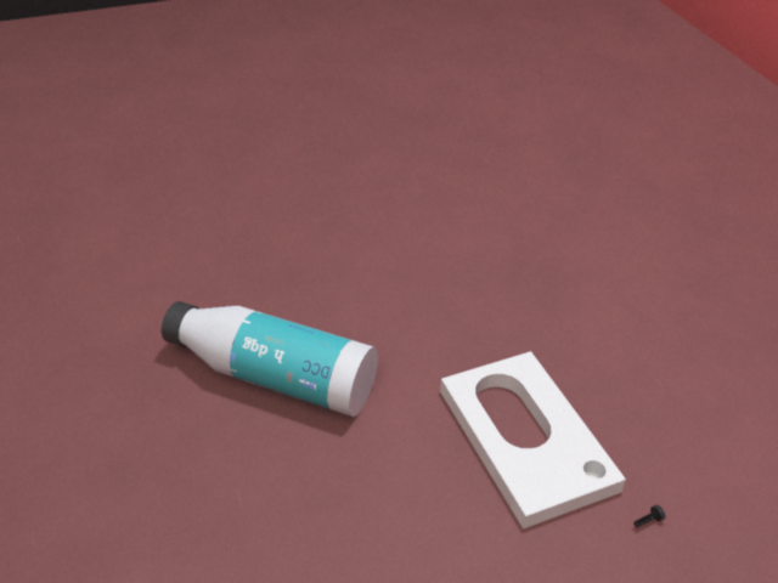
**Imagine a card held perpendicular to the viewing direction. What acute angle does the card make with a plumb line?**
42 degrees

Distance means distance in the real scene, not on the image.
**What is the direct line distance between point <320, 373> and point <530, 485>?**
15 centimetres

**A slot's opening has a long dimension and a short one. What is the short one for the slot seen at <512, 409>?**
3 centimetres

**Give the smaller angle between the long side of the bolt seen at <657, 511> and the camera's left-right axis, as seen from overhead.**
28 degrees

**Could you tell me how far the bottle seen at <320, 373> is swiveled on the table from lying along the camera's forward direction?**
68 degrees

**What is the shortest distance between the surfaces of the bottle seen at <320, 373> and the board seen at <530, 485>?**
4 centimetres

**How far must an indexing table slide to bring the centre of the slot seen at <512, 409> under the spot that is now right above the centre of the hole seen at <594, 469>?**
7 centimetres

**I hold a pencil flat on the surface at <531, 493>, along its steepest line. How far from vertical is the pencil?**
90 degrees

